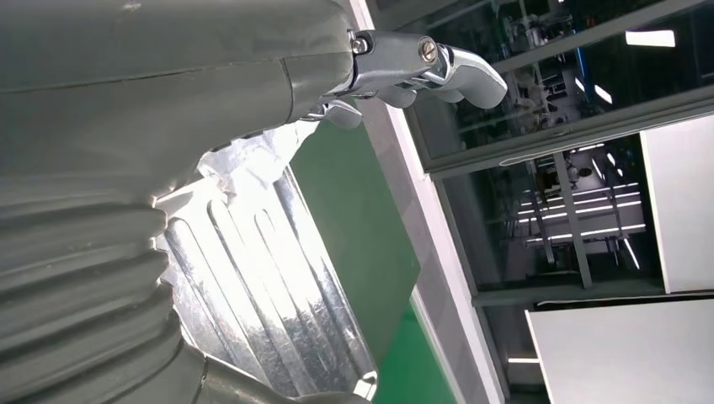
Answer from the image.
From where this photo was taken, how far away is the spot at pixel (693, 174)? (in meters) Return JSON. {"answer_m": 2.437}
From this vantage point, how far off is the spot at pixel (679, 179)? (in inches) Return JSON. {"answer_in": 97.3}
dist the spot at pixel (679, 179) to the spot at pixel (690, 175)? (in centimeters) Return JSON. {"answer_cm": 6.2}
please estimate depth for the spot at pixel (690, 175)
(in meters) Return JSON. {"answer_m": 2.446}
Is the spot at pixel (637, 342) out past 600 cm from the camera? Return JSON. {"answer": false}
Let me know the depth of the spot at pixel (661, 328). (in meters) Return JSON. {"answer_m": 2.755}
